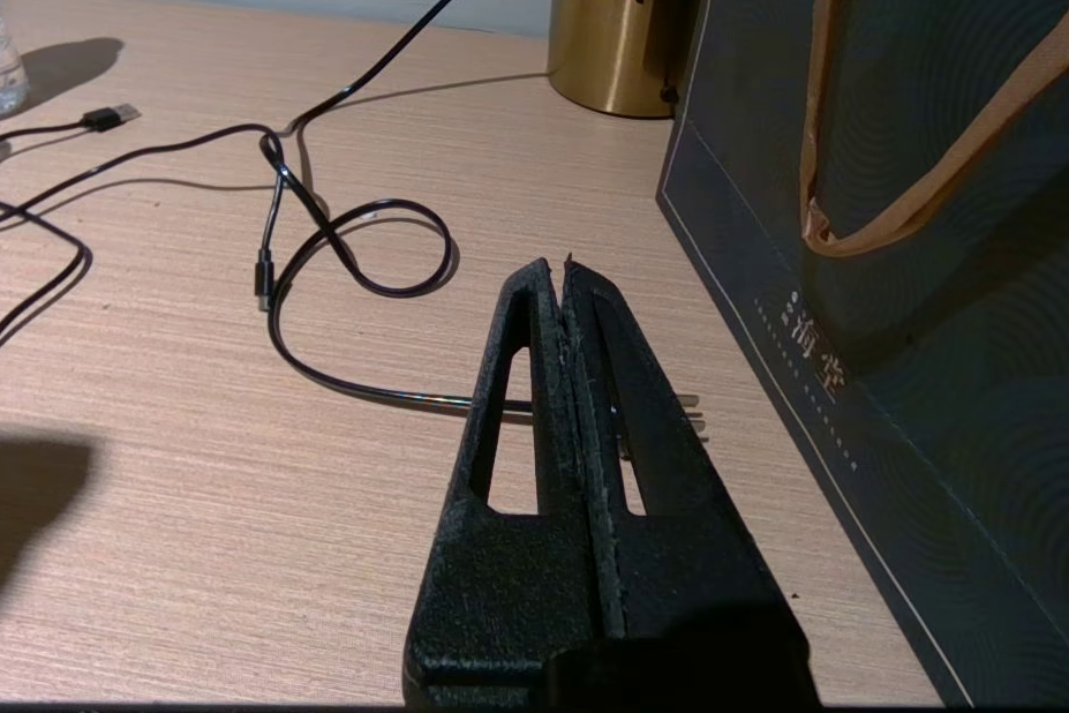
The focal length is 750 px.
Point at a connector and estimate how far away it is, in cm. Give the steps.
Position in the image: (100, 120)
Edges: (83, 125), (137, 109)
Size in the image = √((137 - 83)² + (125 - 109)²) = 56 px
Physical size ≈ 3.3 cm
Distance from the camera = focal length · physical size / size in the image = 750 · 3.3 / 56 = 44.2 cm
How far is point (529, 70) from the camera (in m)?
0.522
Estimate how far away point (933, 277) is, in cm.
21.3
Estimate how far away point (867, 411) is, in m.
0.247
